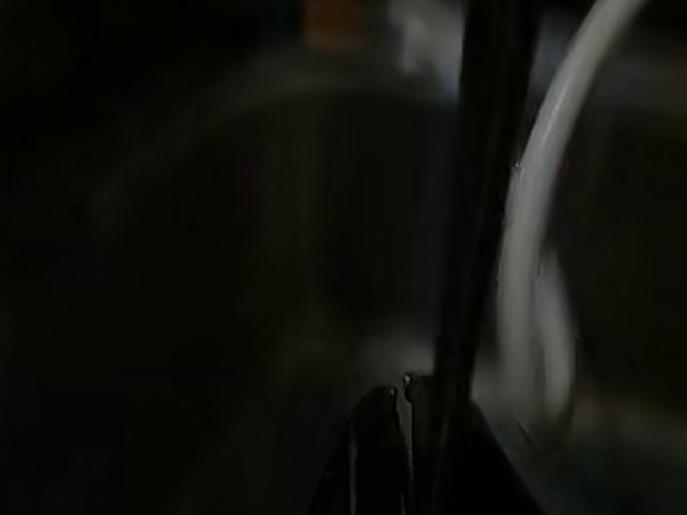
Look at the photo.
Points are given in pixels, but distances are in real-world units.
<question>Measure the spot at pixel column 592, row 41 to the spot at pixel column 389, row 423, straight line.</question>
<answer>Roughly 14.5 centimetres.</answer>
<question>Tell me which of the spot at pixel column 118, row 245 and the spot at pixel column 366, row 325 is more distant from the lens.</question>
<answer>The farther one is the spot at pixel column 366, row 325.</answer>
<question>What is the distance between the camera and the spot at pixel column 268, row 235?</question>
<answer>Looks like 34.5 centimetres.</answer>
